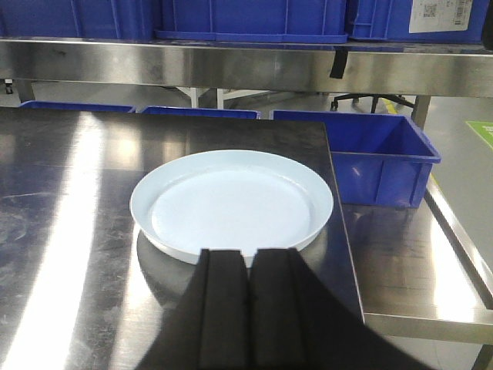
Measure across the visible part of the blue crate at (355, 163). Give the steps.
Physical size ~ 29.0 cm
Edge pixels: (353, 203), (358, 114)
Size in pixels = sqrt((358 - 353)**2 + (203 - 114)**2) = 89 px
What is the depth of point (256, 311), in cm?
8.5
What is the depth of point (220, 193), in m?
0.393
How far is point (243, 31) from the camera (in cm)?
70.6
